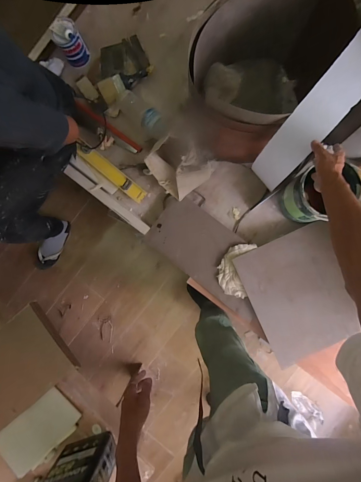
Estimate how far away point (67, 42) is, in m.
0.890
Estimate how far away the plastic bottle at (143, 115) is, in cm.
95.1
